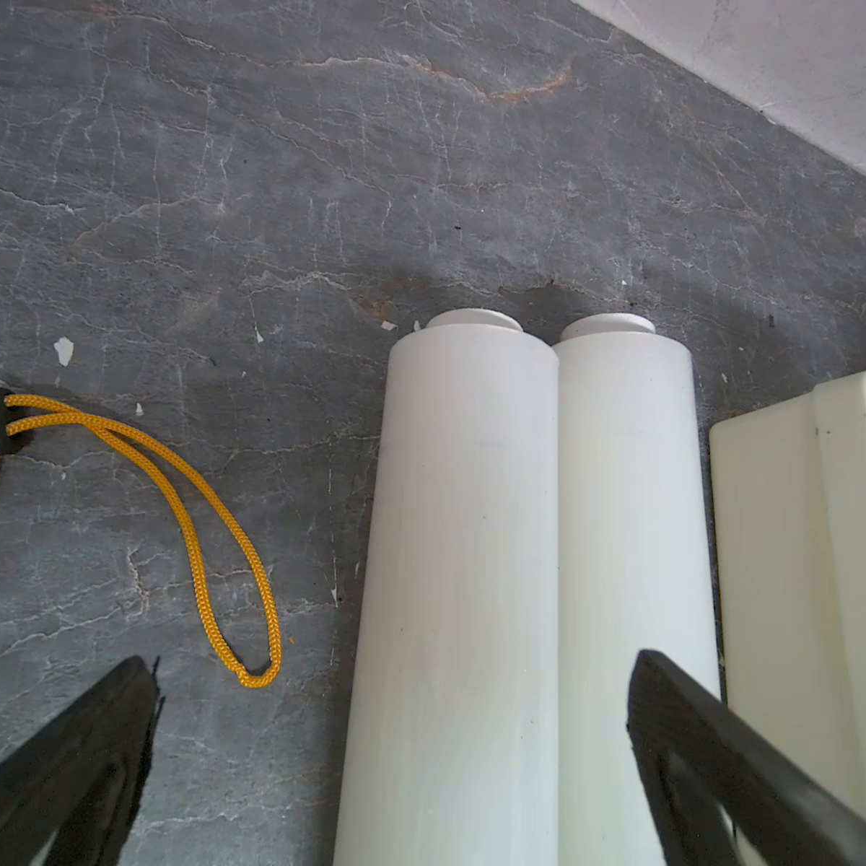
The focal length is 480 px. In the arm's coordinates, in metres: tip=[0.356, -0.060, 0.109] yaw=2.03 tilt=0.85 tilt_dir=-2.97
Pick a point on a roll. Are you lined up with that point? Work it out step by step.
Roll: at (448, 786)
Where the gripper would land if lowered straight down: (316, 644)
Offset right in the image ≈ 0.029 m
Offset up in the image ≈ -0.030 m
Image right, in the arm's axes = (cos(yaw), sin(yaw)) = (cos(2.03), sin(2.03)) = (-0.443, 0.896)
Image up, in the arm's axes = (-sin(yaw), cos(yaw)) = (-0.896, -0.443)
Move = offset right * image right + offset up * image up = 0.029 * (-0.443, 0.896) + (-0.030) * (-0.896, -0.443) = (0.014, 0.039) m
Target = tip + move = (0.356, -0.060) + (0.014, 0.039) = (0.370, -0.021) m
Distance to move = sqrt(0.014^2 + 0.039^2) = 0.041 m
Lined up (within 0.02 m)? 0.041 >= 0.02, so no
